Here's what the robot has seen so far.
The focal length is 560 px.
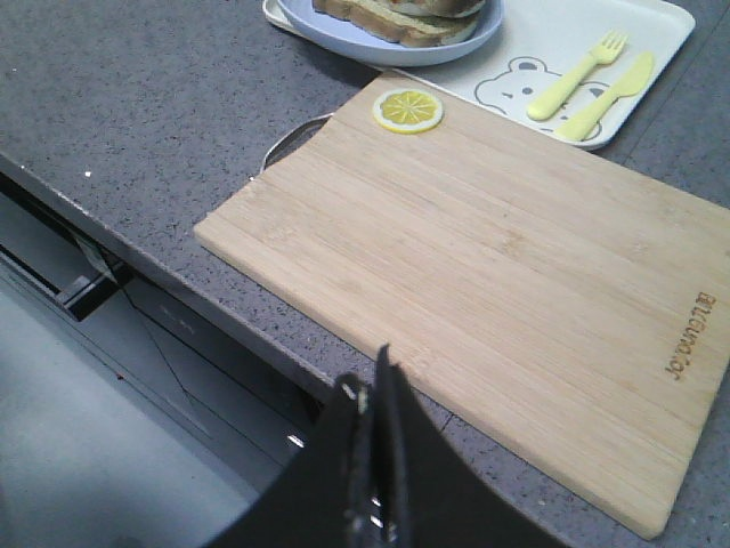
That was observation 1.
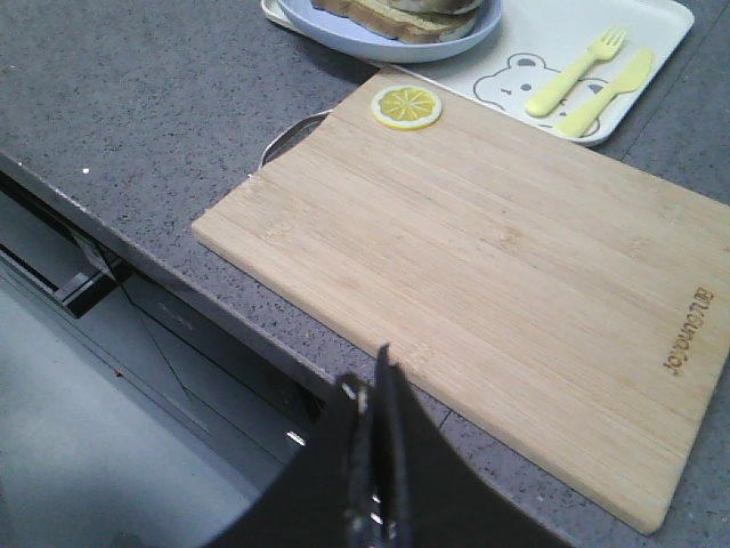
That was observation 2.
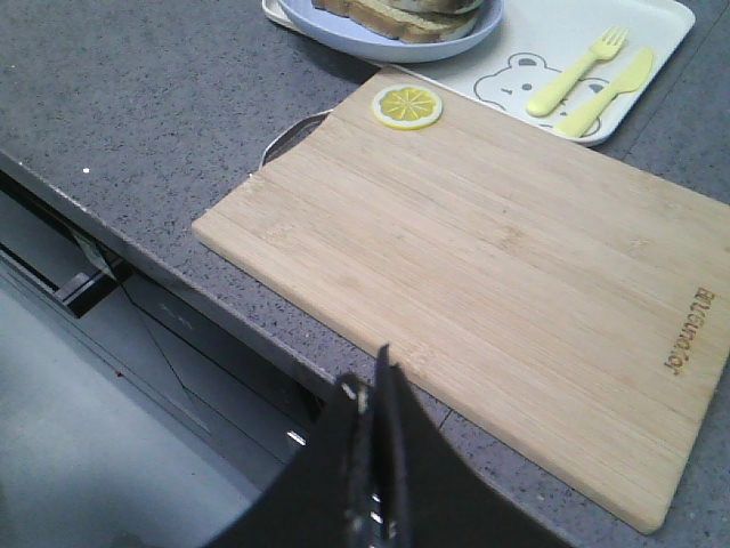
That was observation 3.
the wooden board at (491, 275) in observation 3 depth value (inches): 14
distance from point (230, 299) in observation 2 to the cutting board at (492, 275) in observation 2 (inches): 7
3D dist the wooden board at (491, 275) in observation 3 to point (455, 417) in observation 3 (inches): 4
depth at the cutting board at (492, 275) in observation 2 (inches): 14
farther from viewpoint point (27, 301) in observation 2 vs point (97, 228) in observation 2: point (27, 301) in observation 2
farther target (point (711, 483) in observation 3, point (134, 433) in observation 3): point (134, 433) in observation 3
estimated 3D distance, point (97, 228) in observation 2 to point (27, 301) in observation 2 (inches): 43
